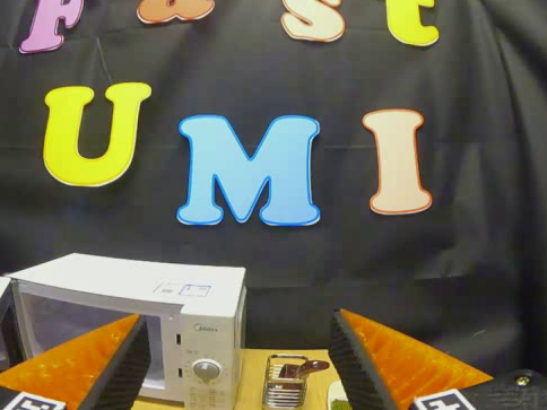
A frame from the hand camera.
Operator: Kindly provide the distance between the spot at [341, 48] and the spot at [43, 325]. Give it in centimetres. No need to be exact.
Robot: 104
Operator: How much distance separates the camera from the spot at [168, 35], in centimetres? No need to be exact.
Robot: 86
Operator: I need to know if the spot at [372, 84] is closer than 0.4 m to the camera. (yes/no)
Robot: No.
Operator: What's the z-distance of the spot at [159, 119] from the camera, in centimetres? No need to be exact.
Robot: 86
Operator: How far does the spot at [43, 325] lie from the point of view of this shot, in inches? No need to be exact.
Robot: 22
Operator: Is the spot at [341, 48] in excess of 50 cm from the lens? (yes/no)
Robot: Yes.
